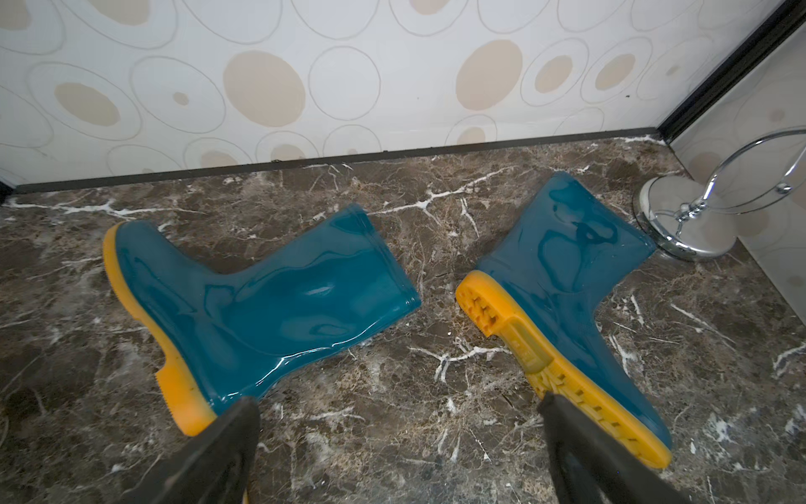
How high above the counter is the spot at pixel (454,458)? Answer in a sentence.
Relative to the counter, the height of the spot at pixel (454,458) is 0.0 centimetres.
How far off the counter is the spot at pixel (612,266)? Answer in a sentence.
Relative to the counter, the height of the spot at pixel (612,266) is 3.9 centimetres.
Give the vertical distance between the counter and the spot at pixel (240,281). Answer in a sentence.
Measured up from the counter, the spot at pixel (240,281) is at 4.7 centimetres.
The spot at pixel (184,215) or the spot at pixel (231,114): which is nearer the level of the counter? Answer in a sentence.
The one that's lower is the spot at pixel (184,215).
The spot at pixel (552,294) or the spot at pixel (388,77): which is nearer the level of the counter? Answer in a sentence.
Of the spot at pixel (552,294) and the spot at pixel (388,77), the spot at pixel (552,294) is lower.
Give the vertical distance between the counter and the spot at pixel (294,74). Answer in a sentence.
Relative to the counter, the height of the spot at pixel (294,74) is 11.6 centimetres.
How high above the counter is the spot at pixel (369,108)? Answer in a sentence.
Measured up from the counter, the spot at pixel (369,108) is at 5.8 centimetres.
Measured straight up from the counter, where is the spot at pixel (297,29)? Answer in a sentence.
Relative to the counter, the height of the spot at pixel (297,29) is 16.7 centimetres.
